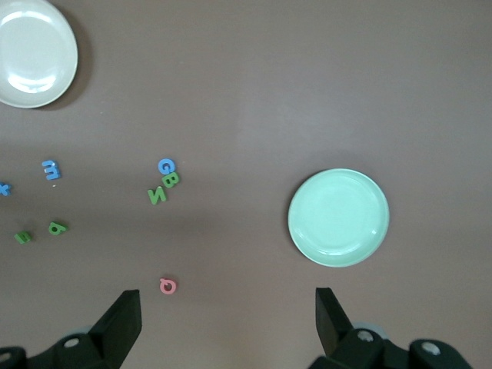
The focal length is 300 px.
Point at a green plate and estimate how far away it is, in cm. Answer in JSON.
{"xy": [338, 218], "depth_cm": 60.6}
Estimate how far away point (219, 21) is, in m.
0.56
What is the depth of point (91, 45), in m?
0.56
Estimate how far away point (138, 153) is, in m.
0.59
